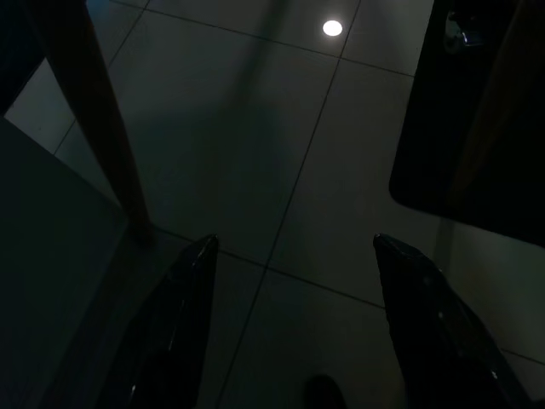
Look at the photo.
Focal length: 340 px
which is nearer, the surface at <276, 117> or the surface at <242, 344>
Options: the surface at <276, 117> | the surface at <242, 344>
the surface at <242, 344>
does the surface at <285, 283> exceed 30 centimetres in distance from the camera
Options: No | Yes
Yes
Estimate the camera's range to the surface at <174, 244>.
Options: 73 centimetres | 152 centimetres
73 centimetres
